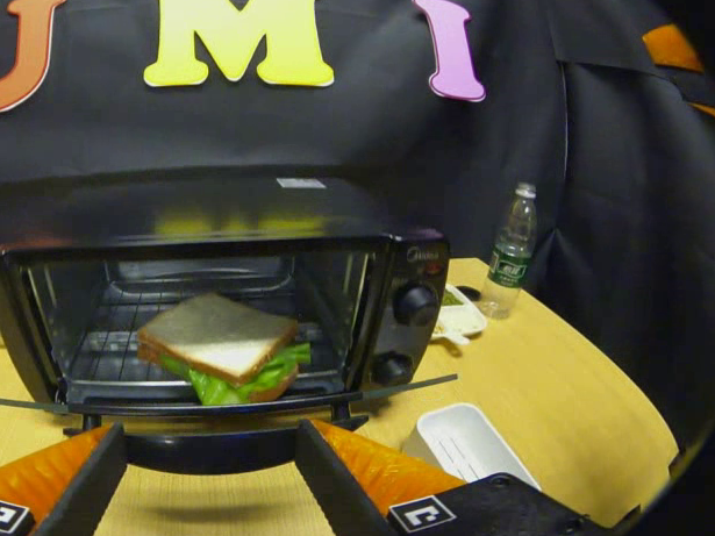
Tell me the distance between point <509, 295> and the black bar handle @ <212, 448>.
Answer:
Roughly 48.4 centimetres
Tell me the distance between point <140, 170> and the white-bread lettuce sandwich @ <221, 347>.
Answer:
Roughly 40.7 centimetres
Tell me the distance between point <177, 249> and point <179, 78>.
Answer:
Roughly 46.5 centimetres
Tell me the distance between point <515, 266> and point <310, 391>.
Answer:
Roughly 34.8 centimetres
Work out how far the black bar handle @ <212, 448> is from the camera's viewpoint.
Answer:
Roughly 12.4 centimetres
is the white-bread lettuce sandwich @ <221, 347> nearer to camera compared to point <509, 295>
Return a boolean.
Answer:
True
